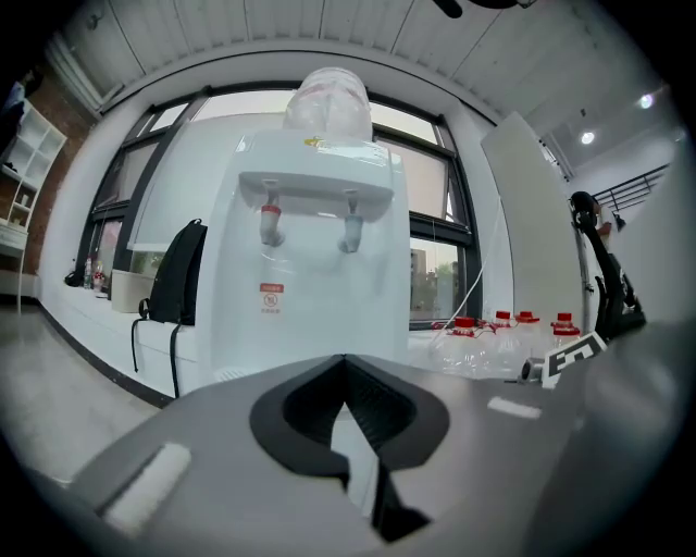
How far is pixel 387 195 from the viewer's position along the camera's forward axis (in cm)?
24.2

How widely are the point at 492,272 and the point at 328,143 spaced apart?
50.36 inches

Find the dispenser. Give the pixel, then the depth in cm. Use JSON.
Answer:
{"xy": [309, 239], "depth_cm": 24.1}

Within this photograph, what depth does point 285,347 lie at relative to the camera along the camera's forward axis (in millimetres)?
214

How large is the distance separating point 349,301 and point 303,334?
80mm

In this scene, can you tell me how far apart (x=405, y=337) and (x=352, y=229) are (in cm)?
16.7

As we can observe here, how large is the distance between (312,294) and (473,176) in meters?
1.634

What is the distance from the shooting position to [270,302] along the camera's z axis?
21.9 cm

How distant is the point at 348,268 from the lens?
245 millimetres

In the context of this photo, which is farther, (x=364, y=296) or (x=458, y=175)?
(x=458, y=175)

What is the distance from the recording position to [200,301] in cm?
17.5

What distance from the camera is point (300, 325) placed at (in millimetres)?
222

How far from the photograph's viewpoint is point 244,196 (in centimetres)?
21.4

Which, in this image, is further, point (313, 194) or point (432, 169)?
point (432, 169)

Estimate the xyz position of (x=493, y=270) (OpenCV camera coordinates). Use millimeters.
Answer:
(1034, -37, 914)

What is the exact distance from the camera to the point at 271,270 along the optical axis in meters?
0.225

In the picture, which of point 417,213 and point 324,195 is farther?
point 417,213

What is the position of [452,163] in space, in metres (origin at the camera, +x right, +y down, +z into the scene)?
(0.996, -1.031, 1.176)
